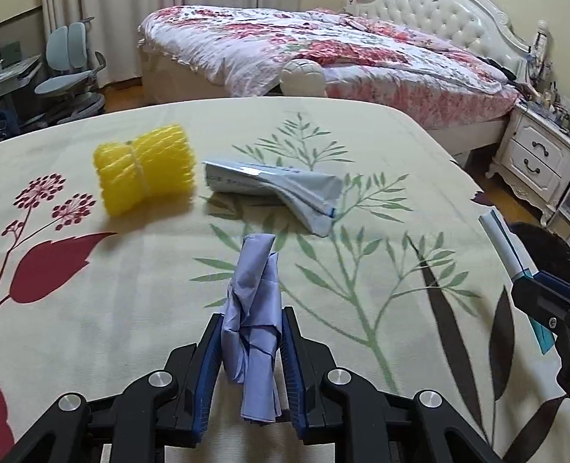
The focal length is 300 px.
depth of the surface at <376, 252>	18.7 cm
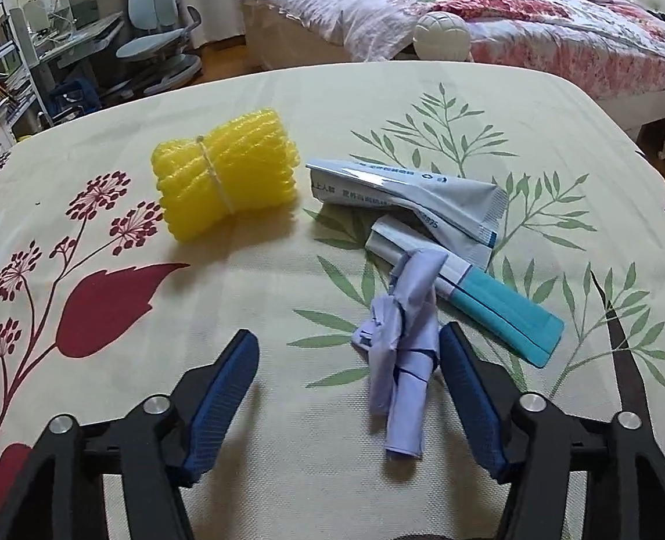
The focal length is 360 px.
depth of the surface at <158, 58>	180.8 cm
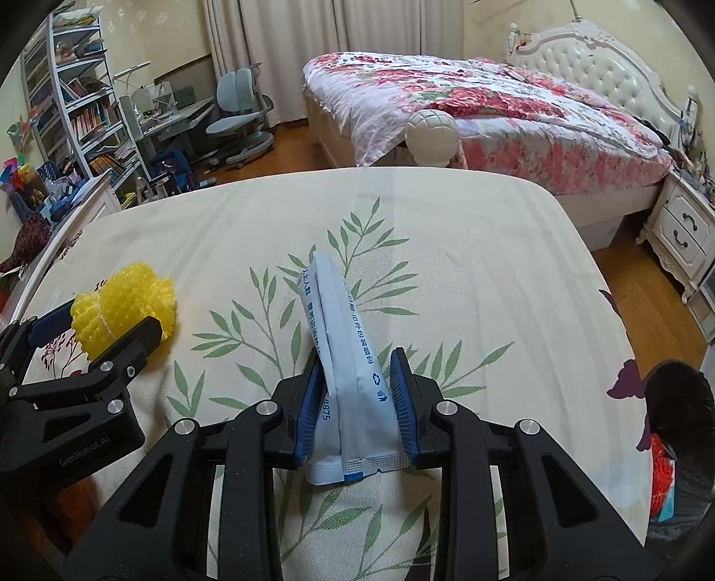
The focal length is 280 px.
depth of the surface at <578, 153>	48.6 cm
